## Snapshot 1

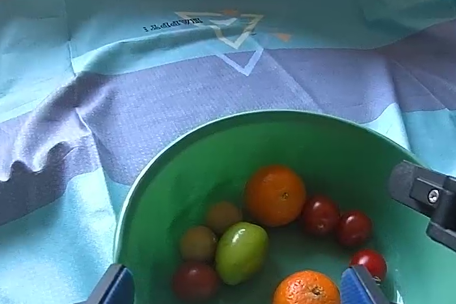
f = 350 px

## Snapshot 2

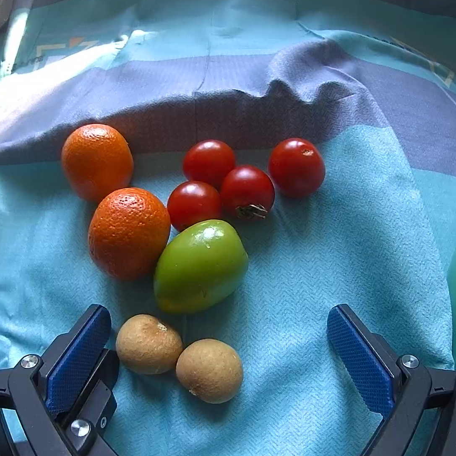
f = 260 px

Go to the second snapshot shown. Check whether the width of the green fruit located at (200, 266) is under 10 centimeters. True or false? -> true
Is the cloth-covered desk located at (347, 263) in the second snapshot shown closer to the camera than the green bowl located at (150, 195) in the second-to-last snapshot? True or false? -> true
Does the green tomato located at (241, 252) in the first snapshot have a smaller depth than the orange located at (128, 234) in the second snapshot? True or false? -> false
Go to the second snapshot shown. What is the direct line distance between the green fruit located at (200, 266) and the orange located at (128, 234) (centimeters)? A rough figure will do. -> 3
